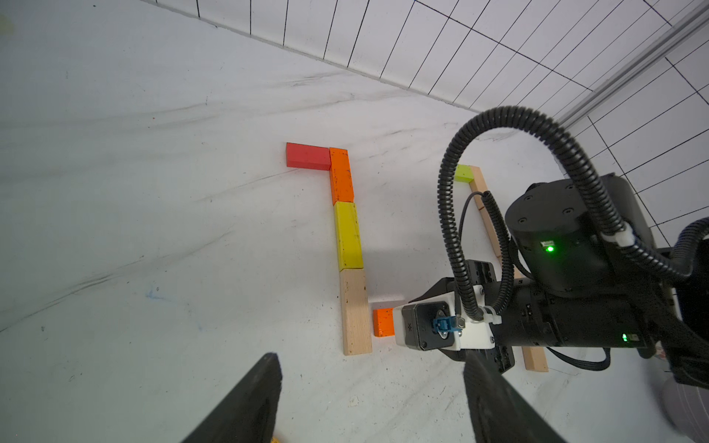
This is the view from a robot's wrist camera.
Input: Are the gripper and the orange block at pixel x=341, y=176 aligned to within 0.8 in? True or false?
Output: False
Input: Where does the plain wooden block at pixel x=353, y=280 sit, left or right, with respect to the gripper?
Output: I'd say left.
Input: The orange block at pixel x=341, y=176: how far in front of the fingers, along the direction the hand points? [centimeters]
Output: 28.3 cm in the pointing direction.
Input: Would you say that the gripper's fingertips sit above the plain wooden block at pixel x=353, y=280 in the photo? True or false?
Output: False.
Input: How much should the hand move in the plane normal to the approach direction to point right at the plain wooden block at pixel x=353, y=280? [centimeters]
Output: Go 1.6 cm left and 10.6 cm down.
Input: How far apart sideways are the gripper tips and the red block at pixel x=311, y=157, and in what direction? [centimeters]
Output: My estimate is 7.7 cm left.
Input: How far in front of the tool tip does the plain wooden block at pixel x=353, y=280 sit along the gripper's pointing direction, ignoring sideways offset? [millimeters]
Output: Roughly 176 mm ahead of the tips.
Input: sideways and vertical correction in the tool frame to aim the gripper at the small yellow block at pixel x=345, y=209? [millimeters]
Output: Shift 28 mm left and 50 mm down.
